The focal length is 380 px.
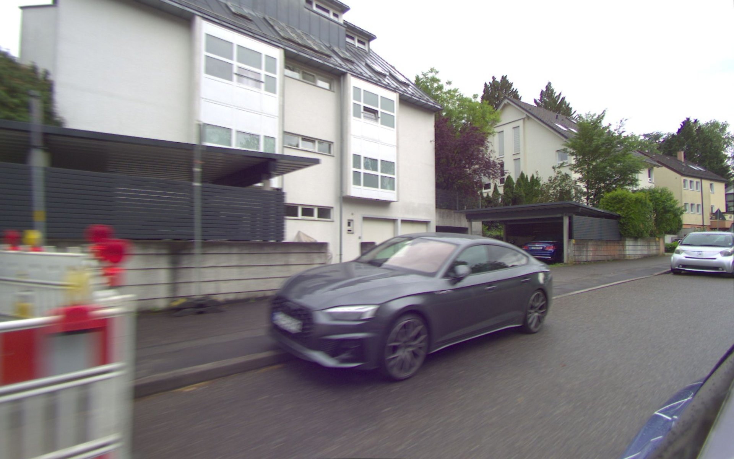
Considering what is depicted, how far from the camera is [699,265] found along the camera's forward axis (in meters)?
12.9

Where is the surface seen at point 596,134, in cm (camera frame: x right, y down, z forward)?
(1469, -548, 2374)

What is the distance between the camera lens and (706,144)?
75248mm

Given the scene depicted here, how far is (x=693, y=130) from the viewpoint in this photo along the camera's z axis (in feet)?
253

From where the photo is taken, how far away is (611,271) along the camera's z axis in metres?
13.4

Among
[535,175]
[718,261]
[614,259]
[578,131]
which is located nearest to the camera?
[718,261]

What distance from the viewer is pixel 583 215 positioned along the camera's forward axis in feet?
54.8

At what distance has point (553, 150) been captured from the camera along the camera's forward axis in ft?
101

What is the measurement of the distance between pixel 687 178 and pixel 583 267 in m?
41.4

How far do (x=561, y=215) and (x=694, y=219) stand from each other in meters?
39.1

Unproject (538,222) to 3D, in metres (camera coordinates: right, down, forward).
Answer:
(10.47, -0.13, 22.57)

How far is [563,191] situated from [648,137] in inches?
2565

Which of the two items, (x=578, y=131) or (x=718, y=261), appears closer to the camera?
(x=718, y=261)

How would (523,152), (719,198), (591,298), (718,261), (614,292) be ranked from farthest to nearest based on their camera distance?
(719,198)
(523,152)
(718,261)
(614,292)
(591,298)

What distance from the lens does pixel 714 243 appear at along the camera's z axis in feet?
42.8

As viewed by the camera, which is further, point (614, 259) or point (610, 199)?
point (610, 199)

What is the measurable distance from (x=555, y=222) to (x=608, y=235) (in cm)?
404

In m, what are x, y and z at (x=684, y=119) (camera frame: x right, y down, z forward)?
(67.92, -21.41, 79.81)

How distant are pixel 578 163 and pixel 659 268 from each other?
12.6m

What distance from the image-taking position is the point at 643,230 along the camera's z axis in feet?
64.0

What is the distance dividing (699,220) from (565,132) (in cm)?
2804

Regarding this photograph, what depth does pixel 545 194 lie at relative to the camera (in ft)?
90.4

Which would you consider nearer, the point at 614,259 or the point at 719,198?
the point at 614,259
